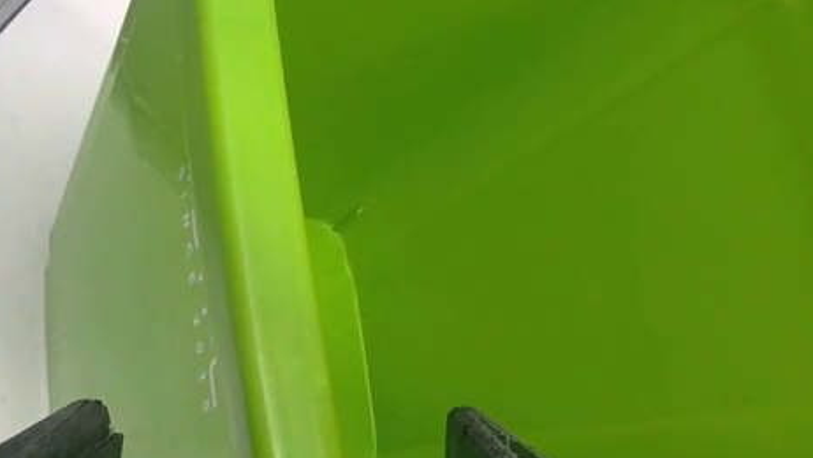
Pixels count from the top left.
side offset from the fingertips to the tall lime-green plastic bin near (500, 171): 4.3 inches right
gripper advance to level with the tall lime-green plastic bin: 9.7 inches
